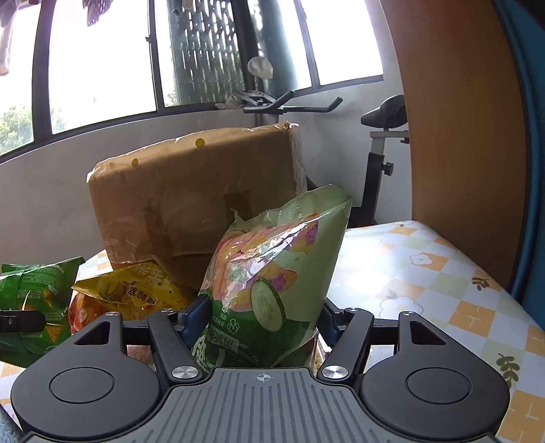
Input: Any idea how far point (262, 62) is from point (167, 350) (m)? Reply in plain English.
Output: approx 1.93 metres
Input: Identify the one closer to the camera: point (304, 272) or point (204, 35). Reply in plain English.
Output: Should be point (304, 272).
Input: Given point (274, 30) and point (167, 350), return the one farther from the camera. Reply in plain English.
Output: I think point (274, 30).
